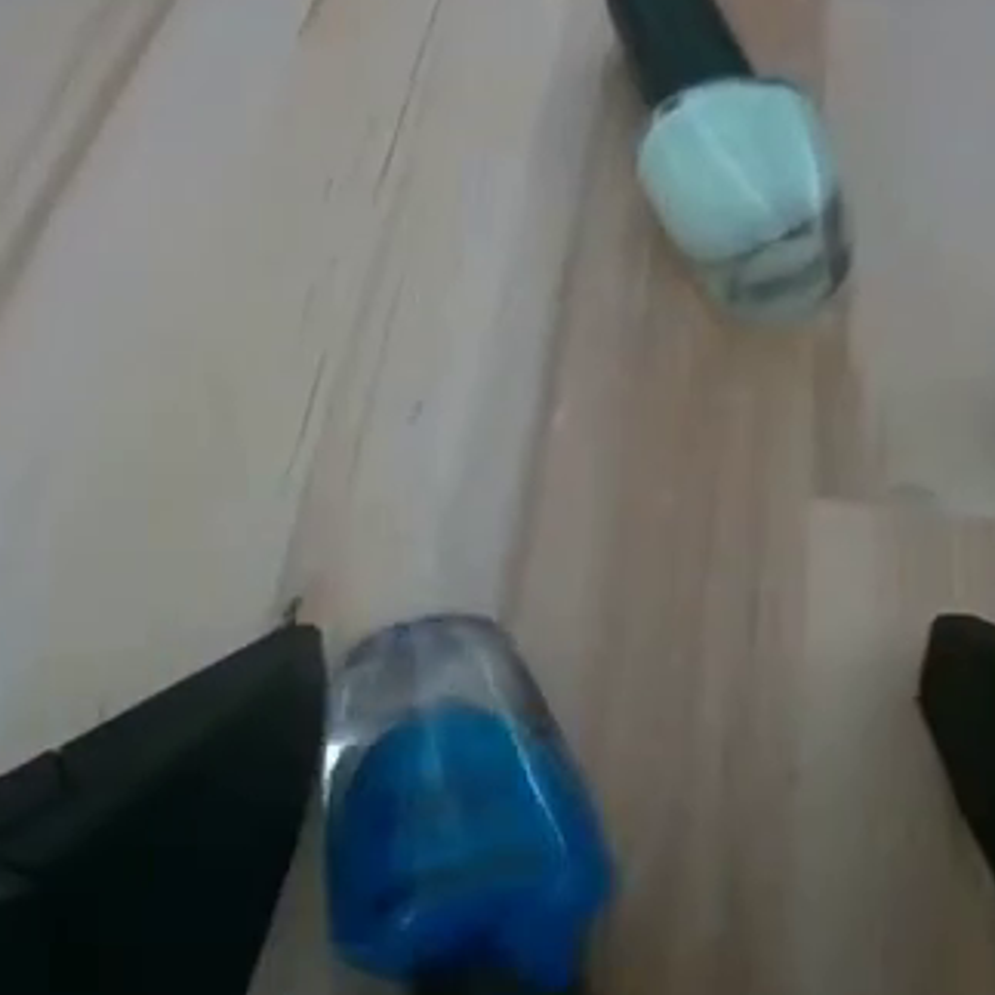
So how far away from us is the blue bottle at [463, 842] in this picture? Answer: approximately 8.8 cm
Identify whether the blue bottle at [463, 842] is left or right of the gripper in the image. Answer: left
